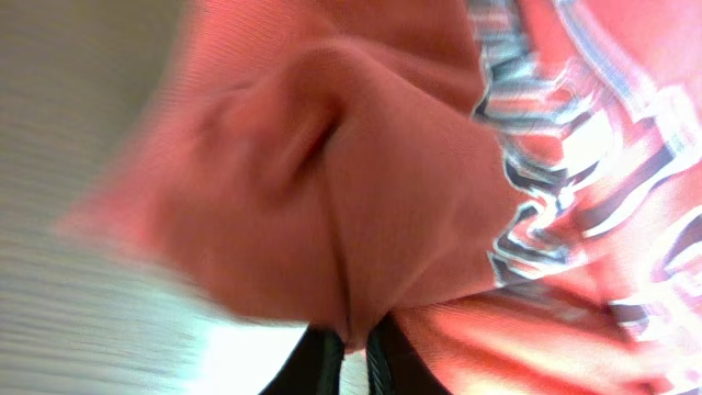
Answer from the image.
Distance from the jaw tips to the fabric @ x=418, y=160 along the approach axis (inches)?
1.2 in
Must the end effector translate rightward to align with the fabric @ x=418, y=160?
yes
